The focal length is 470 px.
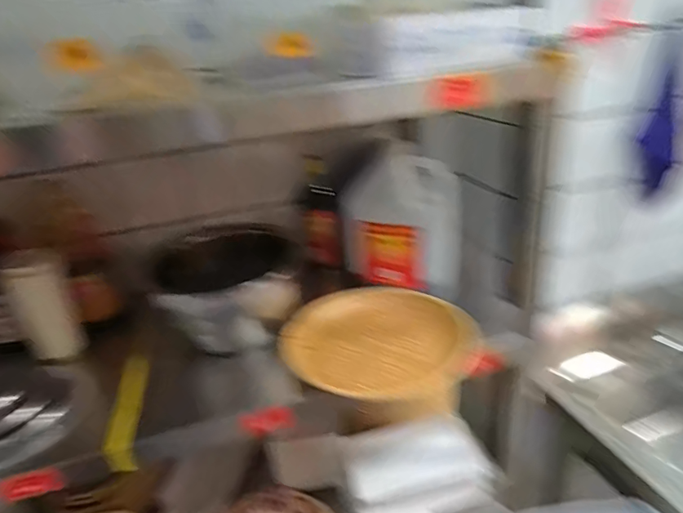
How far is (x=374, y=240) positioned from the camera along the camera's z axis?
0.872m

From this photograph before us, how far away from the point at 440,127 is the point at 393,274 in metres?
0.383

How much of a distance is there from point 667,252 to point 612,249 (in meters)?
0.184

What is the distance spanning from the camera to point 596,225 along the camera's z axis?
1.063 m

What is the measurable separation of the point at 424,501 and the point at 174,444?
53.0 cm

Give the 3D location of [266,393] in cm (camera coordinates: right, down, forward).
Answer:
(-11.3, 20.6, 71.2)

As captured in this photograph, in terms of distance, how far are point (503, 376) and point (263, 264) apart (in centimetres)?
50.4

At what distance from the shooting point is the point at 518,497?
1.063 metres

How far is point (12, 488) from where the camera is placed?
0.622 m

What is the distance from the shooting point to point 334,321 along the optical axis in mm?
829

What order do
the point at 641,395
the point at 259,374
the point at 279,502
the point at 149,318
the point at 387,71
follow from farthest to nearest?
the point at 641,395, the point at 279,502, the point at 149,318, the point at 259,374, the point at 387,71

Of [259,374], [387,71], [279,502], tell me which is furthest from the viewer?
[279,502]

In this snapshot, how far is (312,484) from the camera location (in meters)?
1.019

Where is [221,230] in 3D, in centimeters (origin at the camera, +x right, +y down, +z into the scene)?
(-24.2, -5.2, 95.4)

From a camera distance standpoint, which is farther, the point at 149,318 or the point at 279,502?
the point at 279,502

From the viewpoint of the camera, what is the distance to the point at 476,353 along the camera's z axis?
711mm

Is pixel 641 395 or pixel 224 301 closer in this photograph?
pixel 224 301

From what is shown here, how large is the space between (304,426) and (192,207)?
60.1cm

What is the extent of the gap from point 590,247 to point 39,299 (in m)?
1.153

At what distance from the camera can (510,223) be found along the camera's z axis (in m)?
0.968

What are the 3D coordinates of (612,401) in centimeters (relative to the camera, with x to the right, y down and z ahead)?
(60.8, 32.5, 106.1)

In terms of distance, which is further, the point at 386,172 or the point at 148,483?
the point at 148,483

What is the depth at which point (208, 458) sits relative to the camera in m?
1.006
